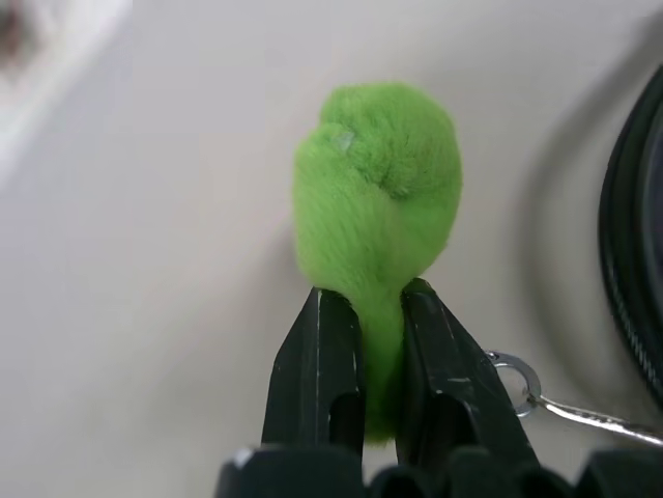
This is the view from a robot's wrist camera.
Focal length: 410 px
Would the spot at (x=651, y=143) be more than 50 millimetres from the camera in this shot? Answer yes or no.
Yes.
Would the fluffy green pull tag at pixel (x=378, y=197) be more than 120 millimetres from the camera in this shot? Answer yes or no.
No.
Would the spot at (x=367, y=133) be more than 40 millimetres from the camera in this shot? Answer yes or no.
Yes.
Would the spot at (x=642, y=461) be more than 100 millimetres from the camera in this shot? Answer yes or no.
No.
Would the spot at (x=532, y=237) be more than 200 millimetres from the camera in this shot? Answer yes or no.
No.
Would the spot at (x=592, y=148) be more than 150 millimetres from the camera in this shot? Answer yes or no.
No.
